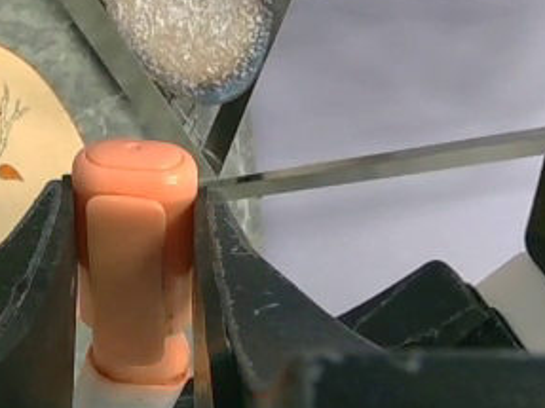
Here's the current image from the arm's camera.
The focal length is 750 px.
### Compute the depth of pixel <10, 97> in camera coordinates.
I'd estimate 44.1 cm.

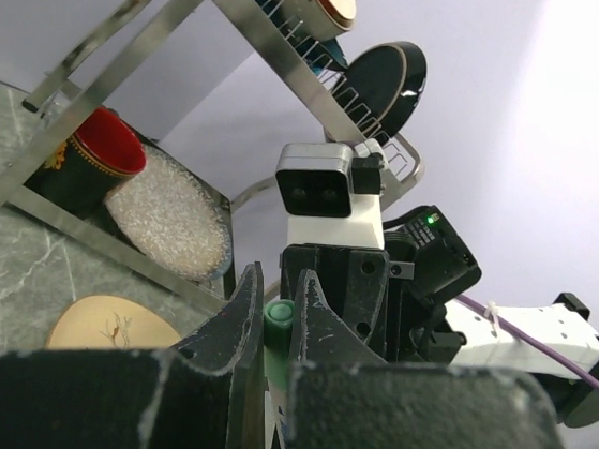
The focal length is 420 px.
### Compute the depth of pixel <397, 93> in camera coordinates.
I'd estimate 57.4 cm.

